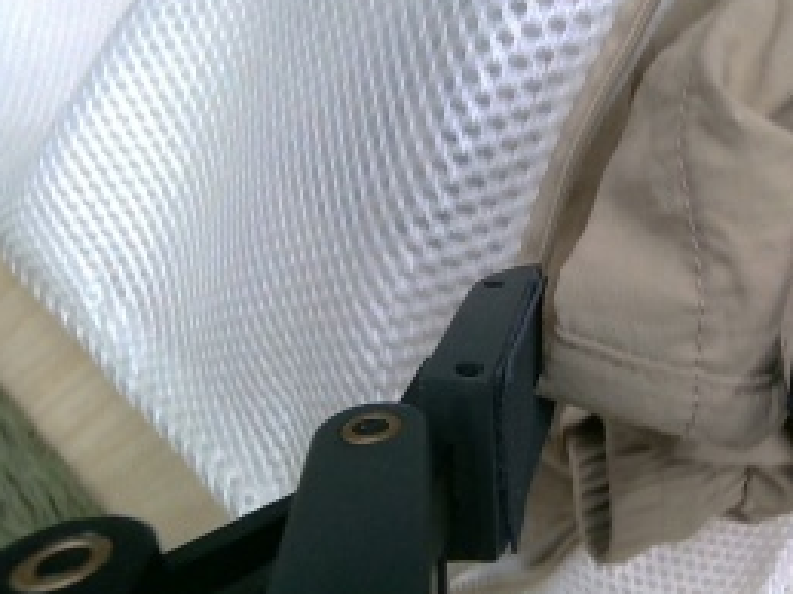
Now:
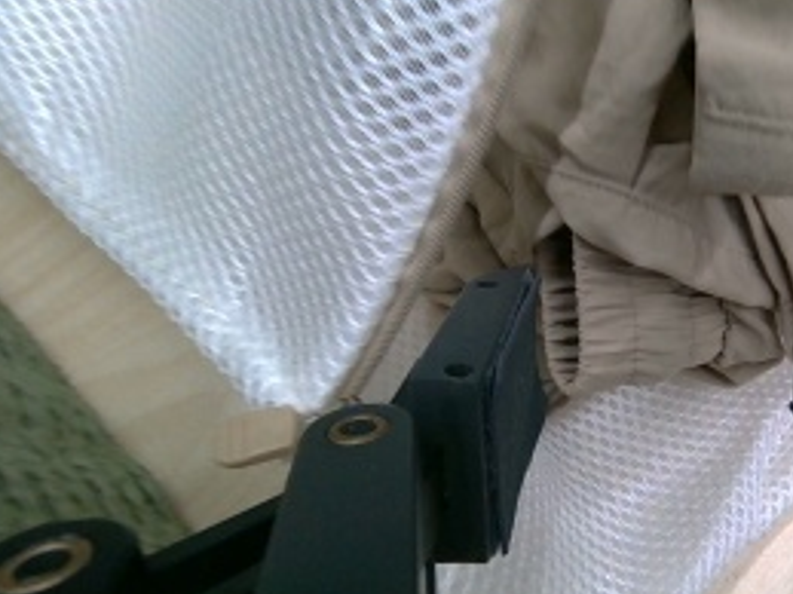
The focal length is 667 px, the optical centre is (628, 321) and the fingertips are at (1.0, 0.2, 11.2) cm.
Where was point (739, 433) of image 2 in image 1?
[754, 565]
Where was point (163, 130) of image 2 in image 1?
[210, 299]
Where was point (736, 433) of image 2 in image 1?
[751, 565]
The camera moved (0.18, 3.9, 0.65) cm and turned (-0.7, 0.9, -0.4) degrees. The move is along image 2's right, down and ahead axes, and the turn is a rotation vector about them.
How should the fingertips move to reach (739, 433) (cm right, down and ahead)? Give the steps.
Match in image 1: (754, 565)
Lens distortion: small
Without the rotation = (754, 565) rotated by (0.7, -0.9, 0.4) degrees = (741, 556)
Disparity in y = 556 - 433 = 123 px
Pixels from centre = 556 - 321 = 235 px
Depth = (focal length * move down - pixels from centre * move ahead) / disparity = (667 * 3.9 - 235 * 0.65) / 123 = (2601.3 - 152.75) / 123 = 2448.55 / 123 = 19.9 cm
Right of the camera = (x - centre x) * depth / focal length = (739 - 628) * 19.9 / 667 = 3.3 cm
Down from the camera = (y - centre y) * depth / focal length = (433 - 321) * 19.9 / 667 = 3.3 cm
From the fingertips = (right, down, depth) - fingertips = (3.3, 3.3, 19.9) - (1.0, 0.2, 11.2) = (2.3, 3.1, 8.7) cm
Is that point where the fingertips would close? no
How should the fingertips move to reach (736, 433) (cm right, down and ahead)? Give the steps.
Match in image 1: (751, 565)
Lens distortion: small
Without the rotation = (751, 565) rotated by (0.7, -0.9, 0.4) degrees = (738, 556)
Disparity in y = 556 - 433 = 123 px
Pixels from centre = 556 - 321 = 235 px
Depth = (focal length * move down - pixels from centre * move ahead) / disparity = (667 * 3.9 - 235 * 0.65) / 123 = (2601.3 - 152.75) / 123 = 2448.55 / 123 = 19.9 cm
Right of the camera = (x - centre x) * depth / focal length = (736 - 628) * 19.9 / 667 = 3.2 cm
Down from the camera = (y - centre y) * depth / focal length = (433 - 321) * 19.9 / 667 = 3.3 cm
From the fingertips = (right, down, depth) - fingertips = (3.2, 3.3, 19.9) - (1.0, 0.2, 11.2) = (2.2, 3.1, 8.7) cm
Is that point where the fingertips would close? no
